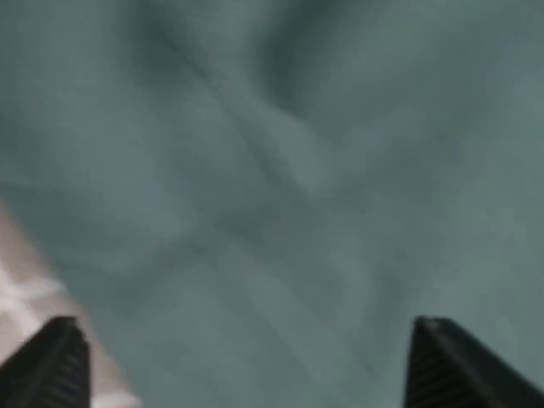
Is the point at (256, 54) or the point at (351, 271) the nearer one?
The point at (256, 54)
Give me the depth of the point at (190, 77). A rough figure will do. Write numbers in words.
Sixteen centimetres
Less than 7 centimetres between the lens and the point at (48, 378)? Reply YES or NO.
NO
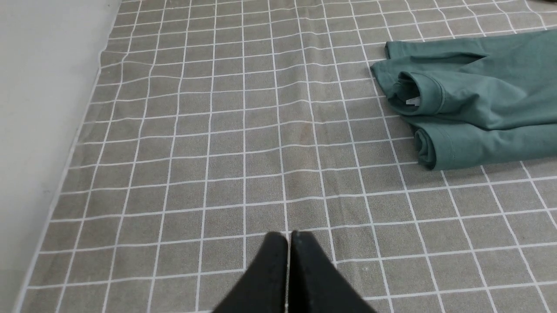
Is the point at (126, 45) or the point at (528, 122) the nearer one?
The point at (528, 122)
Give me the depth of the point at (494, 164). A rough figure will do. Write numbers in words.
Forty-six centimetres
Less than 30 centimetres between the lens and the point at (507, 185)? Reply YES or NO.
NO
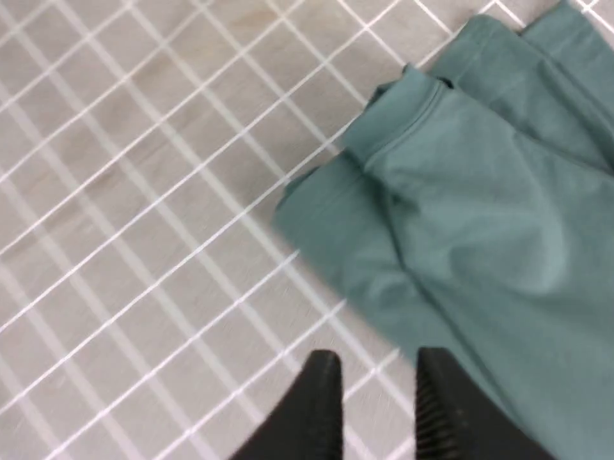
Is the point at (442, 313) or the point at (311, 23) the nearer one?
The point at (442, 313)
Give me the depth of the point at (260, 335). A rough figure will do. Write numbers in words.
Forty-two centimetres
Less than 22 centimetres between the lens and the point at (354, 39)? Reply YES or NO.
NO
